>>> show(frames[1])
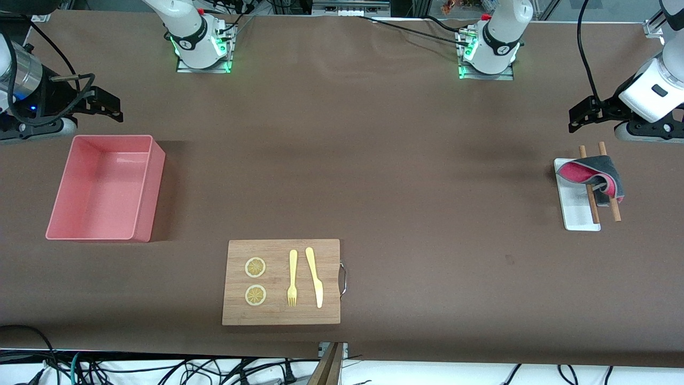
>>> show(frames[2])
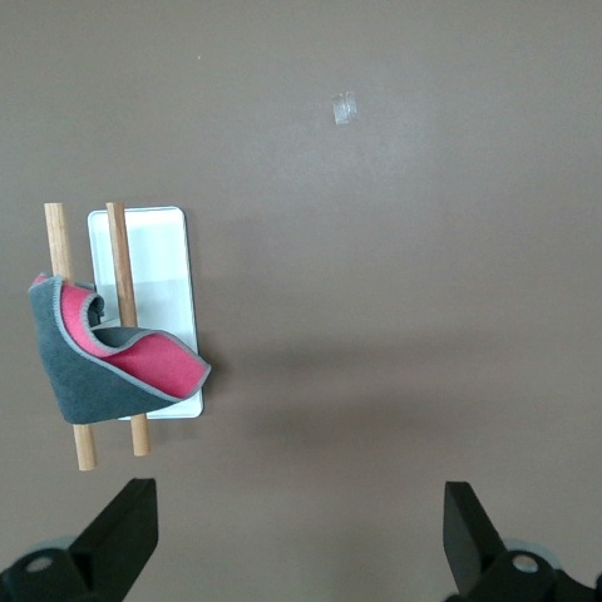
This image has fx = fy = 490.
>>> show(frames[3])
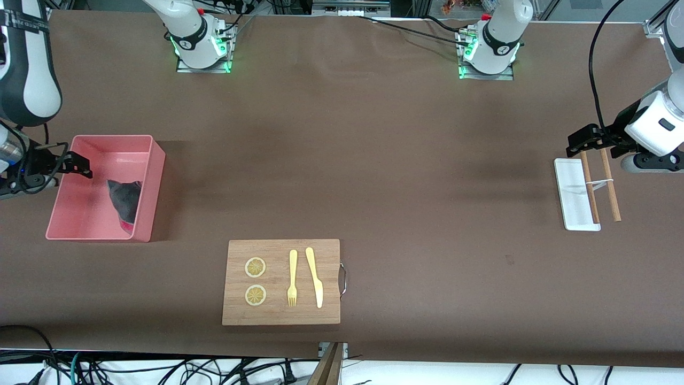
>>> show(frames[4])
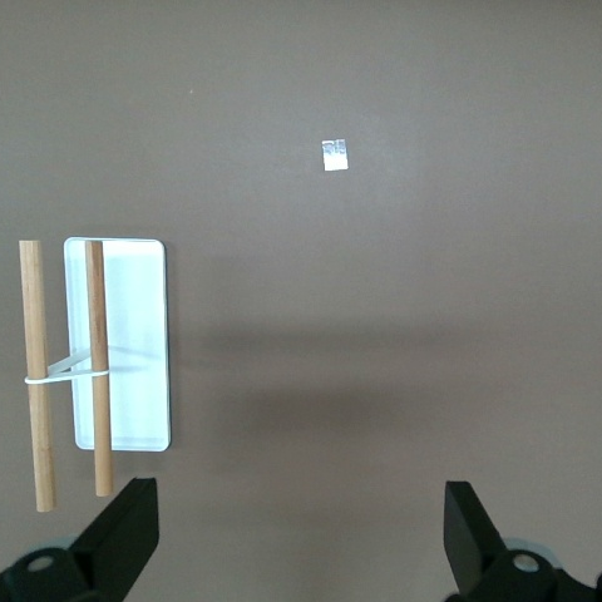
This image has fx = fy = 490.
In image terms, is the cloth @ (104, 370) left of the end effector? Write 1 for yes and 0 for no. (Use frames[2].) 1
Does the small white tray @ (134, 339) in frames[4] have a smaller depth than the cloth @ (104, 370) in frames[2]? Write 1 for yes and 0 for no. 0
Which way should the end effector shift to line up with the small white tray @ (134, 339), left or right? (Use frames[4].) left
